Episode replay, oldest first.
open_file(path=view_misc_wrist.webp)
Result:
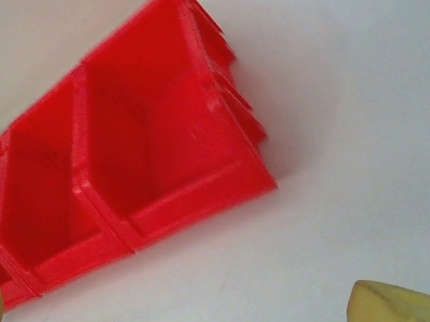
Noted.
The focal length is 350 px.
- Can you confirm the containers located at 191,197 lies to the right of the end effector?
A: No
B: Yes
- B
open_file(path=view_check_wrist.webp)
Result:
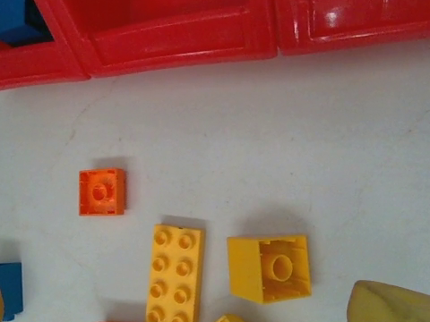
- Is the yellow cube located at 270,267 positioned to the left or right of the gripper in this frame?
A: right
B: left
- A
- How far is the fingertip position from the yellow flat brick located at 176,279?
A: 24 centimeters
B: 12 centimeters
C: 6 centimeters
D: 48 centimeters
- B
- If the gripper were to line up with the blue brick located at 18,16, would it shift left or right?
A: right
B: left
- B
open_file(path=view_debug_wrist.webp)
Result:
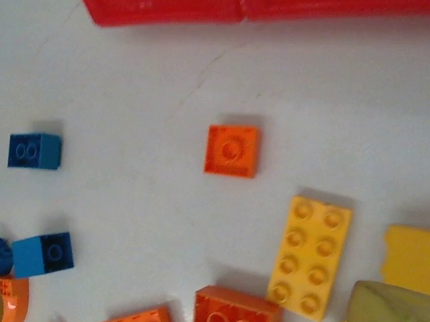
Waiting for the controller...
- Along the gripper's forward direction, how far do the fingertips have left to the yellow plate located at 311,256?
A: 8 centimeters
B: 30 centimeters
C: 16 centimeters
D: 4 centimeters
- A
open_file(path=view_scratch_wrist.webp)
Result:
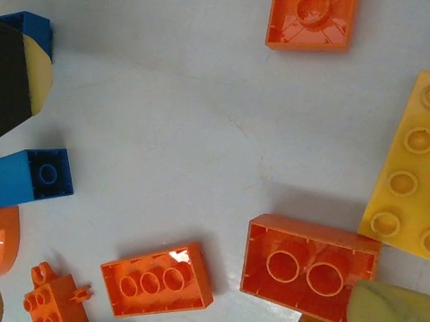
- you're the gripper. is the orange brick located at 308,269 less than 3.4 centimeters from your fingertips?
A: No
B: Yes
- A
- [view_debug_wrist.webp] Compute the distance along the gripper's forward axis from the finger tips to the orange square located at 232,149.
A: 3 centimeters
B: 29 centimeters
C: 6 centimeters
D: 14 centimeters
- D
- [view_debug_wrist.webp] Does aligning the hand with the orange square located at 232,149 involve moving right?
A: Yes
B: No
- A
